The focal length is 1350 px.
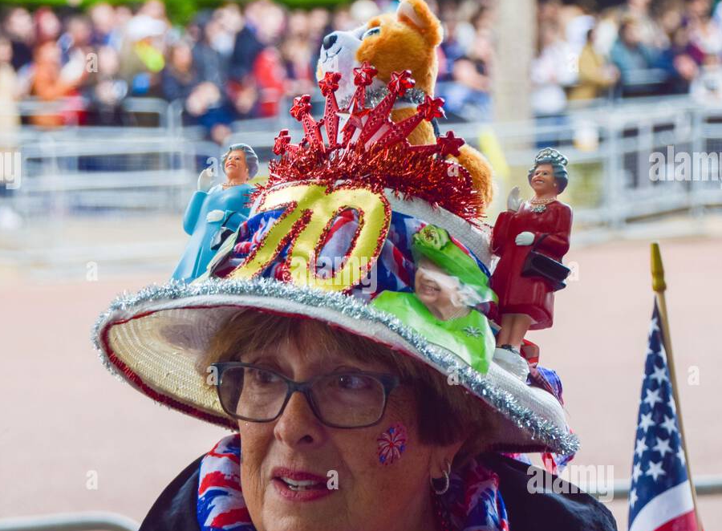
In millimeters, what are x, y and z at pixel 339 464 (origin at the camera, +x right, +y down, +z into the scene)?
(-32, 299, 2024)

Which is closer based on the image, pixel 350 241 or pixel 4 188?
pixel 350 241

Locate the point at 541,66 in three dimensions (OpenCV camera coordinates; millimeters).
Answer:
(1969, -2160, 14871)

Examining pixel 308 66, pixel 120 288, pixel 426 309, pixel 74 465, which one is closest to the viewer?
pixel 426 309

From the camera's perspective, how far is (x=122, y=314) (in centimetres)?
215

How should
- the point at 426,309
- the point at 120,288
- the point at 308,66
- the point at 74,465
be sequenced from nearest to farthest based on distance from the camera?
1. the point at 426,309
2. the point at 74,465
3. the point at 120,288
4. the point at 308,66

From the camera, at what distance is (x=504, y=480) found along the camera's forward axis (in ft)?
8.01

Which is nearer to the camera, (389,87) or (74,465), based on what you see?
(389,87)

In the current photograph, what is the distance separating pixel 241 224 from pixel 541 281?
49 cm

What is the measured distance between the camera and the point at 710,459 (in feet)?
23.1

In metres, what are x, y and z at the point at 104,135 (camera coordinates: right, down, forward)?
(-2.55, -1.30, 13.49)

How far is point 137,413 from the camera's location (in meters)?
8.32

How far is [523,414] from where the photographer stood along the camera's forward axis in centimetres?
206

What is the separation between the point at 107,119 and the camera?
14296 millimetres

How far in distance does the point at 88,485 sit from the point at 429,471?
189 inches

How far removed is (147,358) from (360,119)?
1.87 ft

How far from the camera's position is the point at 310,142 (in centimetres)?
221

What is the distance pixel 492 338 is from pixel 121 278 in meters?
10.2

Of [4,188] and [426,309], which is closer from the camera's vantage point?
[426,309]

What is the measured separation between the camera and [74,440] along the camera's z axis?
25.1ft

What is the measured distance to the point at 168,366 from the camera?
238 cm

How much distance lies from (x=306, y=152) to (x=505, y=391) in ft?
1.67

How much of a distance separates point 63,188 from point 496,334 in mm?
10086
